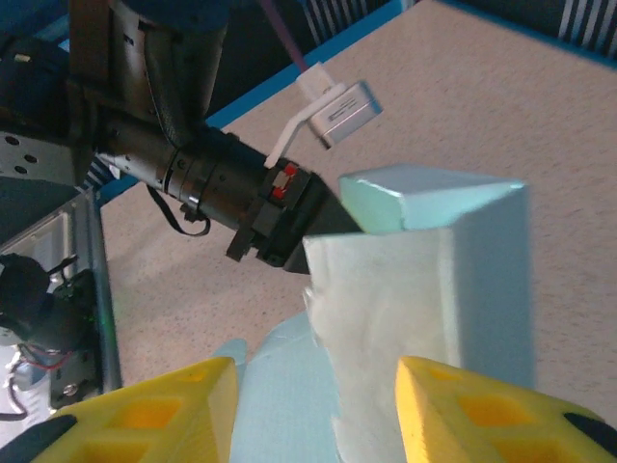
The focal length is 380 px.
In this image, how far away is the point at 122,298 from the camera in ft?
1.74

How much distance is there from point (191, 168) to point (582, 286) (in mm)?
346

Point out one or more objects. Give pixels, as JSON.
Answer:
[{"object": "box", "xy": [424, 270]}]

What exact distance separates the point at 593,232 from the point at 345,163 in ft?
0.96

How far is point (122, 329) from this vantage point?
497 millimetres

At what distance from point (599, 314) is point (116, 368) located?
519mm

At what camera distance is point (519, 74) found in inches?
19.76

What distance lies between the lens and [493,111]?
0.48 metres

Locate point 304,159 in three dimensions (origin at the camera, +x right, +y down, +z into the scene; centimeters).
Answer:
(-0.9, -11.2, 55.7)

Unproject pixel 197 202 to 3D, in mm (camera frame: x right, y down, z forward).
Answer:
(-72, -21, 242)

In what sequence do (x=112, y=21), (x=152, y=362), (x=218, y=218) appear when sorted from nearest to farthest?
(x=112, y=21)
(x=218, y=218)
(x=152, y=362)

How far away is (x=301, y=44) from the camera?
2.373 ft

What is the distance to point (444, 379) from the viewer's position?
76 millimetres

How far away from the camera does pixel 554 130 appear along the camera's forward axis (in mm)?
434

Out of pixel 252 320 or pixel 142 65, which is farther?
pixel 252 320

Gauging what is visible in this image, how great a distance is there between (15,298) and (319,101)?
40.3 cm

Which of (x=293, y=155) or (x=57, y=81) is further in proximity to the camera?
(x=293, y=155)

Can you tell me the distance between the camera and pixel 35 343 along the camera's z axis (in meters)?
0.46
